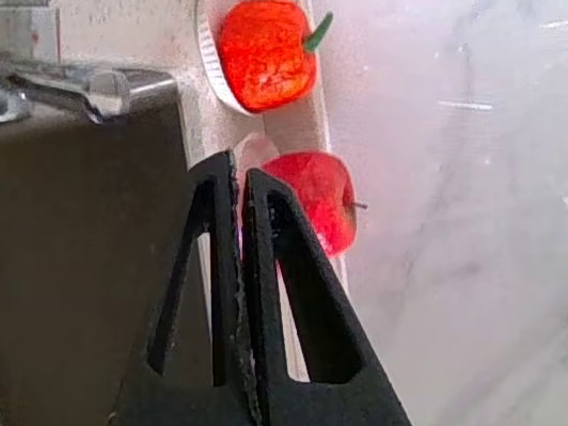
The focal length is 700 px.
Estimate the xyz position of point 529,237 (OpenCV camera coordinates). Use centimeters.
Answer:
(17.4, 1.8, 53.8)

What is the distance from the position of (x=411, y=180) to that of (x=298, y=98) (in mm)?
111

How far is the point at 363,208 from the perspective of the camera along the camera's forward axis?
22.55 inches

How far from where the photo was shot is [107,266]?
0.497m

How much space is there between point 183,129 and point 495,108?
231mm

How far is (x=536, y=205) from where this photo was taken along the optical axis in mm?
534

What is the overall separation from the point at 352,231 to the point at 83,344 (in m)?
0.217

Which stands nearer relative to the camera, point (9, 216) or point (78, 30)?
point (78, 30)

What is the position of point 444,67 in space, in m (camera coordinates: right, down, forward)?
(0.117, -0.109, 0.546)

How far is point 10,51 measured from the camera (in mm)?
193

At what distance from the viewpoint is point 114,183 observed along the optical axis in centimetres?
49.0

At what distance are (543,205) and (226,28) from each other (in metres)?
0.260

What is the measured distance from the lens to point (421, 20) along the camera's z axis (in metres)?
0.549

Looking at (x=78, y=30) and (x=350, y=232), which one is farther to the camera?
(x=350, y=232)

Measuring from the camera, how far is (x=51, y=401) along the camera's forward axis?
519 mm

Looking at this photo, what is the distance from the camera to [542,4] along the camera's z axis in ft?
1.715

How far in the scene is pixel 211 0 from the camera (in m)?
0.497

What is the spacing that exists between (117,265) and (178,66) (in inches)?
5.90

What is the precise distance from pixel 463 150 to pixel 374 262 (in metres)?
0.110

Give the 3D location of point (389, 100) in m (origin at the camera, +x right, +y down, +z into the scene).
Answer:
(0.079, -0.087, 0.560)

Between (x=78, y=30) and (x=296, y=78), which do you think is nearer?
(x=78, y=30)
